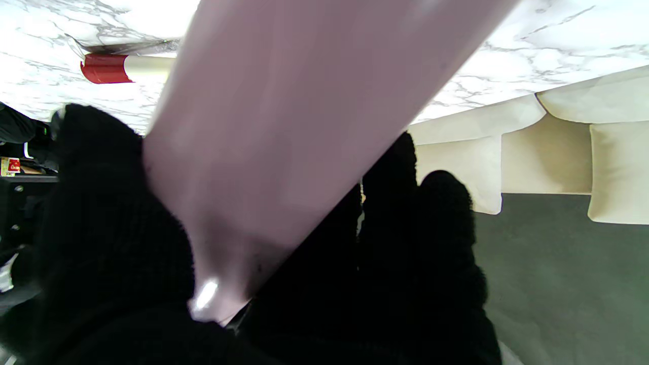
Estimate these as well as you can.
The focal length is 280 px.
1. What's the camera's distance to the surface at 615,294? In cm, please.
39.6 cm.
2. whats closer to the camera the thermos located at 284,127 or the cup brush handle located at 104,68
The thermos.
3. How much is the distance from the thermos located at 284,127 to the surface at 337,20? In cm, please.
2.7 cm.
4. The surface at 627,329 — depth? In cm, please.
38.4 cm.
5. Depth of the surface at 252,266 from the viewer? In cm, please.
9.3 cm.
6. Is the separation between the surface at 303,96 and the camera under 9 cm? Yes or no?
Yes.
